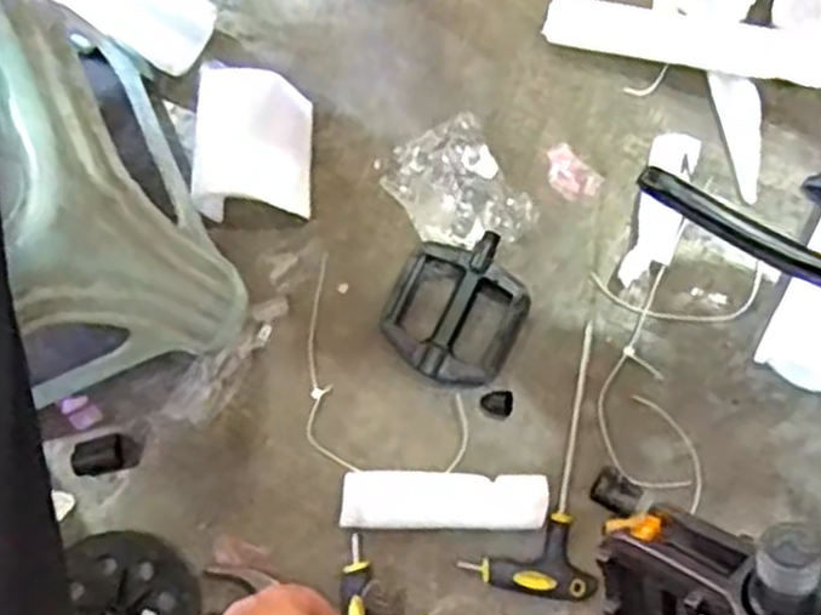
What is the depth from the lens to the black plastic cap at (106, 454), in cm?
69.5
